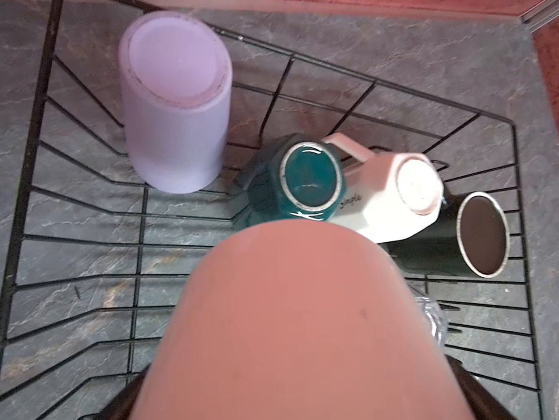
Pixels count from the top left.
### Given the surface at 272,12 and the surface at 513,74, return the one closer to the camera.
The surface at 272,12

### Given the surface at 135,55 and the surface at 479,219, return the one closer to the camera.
The surface at 135,55

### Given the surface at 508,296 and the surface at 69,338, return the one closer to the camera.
The surface at 69,338

